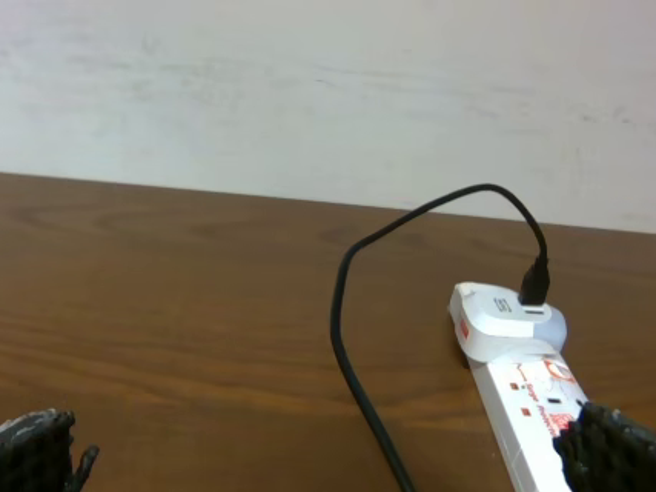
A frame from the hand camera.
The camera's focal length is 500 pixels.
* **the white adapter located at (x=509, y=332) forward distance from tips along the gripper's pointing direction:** 21.3 centimetres
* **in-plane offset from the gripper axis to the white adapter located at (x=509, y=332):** 13.1 centimetres to the right; 10.1 centimetres down
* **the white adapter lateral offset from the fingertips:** 13.1 centimetres to the right
